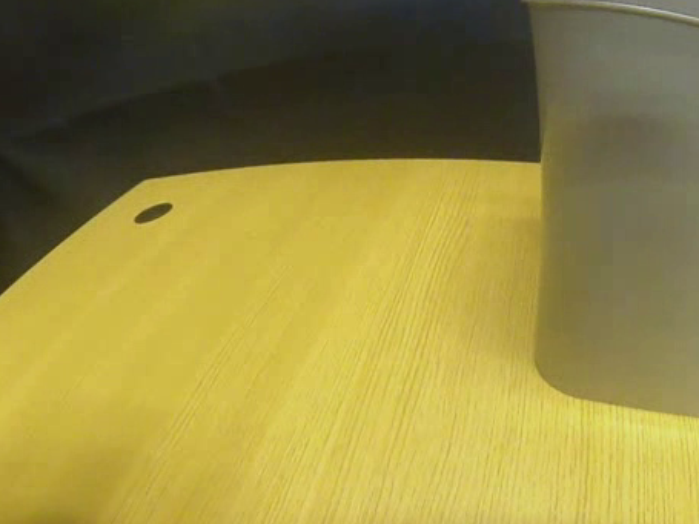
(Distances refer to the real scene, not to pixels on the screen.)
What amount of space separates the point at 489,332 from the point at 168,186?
55.3 centimetres

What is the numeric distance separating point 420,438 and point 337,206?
318mm

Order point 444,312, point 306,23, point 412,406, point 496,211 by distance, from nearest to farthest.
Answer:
point 412,406 → point 444,312 → point 496,211 → point 306,23

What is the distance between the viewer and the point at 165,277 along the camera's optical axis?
1.464 feet

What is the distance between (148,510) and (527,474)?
211 mm

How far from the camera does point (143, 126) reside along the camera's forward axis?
0.680 m

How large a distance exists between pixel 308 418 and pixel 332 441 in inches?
0.97

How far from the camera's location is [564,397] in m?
0.249

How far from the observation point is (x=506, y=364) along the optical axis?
27.8 cm

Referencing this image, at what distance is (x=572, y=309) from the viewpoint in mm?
227

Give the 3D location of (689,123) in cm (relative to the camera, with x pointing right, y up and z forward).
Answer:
(12.0, 7.0, 14.6)

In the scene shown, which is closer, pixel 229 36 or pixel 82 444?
pixel 82 444

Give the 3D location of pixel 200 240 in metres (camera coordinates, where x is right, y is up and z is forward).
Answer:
(-0.154, 0.032, 0.497)

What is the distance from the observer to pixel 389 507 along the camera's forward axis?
0.205 meters

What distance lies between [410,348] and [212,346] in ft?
0.471

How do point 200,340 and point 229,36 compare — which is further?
point 229,36

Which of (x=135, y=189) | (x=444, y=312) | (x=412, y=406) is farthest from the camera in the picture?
(x=135, y=189)

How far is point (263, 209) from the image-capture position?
53.2cm

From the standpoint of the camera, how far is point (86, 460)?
265 millimetres

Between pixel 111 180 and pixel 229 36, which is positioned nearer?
pixel 229 36

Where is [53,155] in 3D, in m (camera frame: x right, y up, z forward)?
(-0.509, 0.247, 0.722)

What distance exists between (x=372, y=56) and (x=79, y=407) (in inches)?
20.78

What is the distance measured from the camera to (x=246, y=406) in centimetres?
28.3
